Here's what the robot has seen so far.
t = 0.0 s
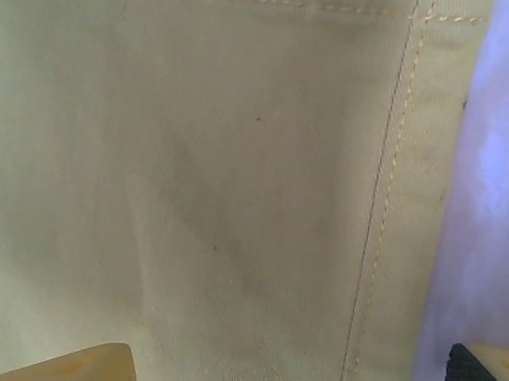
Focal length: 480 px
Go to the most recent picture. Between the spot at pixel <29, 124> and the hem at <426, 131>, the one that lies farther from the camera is the spot at pixel <29, 124>.
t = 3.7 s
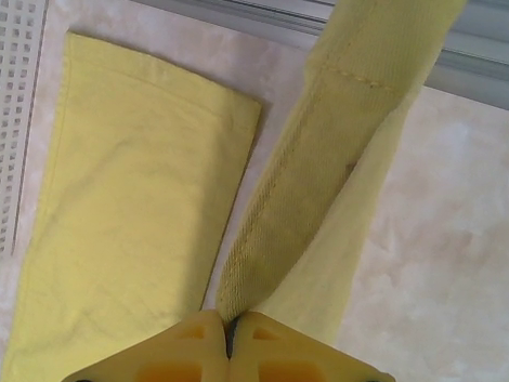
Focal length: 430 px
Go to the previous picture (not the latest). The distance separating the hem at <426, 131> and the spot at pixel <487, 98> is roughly 1.3cm.
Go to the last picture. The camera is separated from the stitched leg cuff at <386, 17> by 10.7cm.
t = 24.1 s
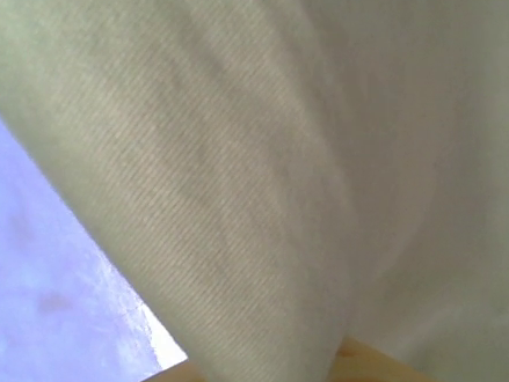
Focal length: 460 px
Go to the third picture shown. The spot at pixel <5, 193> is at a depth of 18.7cm.
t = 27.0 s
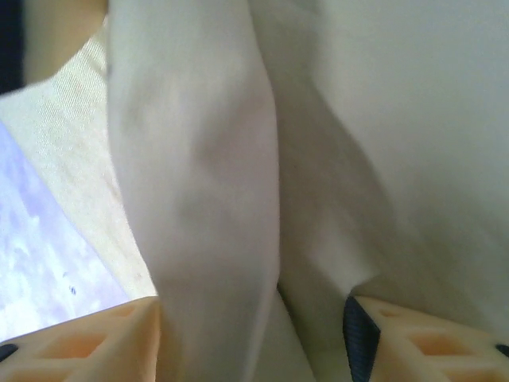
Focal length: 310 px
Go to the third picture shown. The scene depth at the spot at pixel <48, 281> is 19.3cm.
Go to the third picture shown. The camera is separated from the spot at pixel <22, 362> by 20.2cm.
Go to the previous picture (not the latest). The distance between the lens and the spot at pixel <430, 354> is 17.1cm.
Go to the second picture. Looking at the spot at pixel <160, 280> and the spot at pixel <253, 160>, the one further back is the spot at pixel <160, 280>.
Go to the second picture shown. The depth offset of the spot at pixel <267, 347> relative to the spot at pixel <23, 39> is -24.9cm.
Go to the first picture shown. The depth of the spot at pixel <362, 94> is 9.4cm.
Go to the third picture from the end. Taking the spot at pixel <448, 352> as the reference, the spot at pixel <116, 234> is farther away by 10.2cm.
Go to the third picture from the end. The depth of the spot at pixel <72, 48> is 33.4cm.
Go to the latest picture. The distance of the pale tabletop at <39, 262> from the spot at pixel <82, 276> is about 3.2cm.
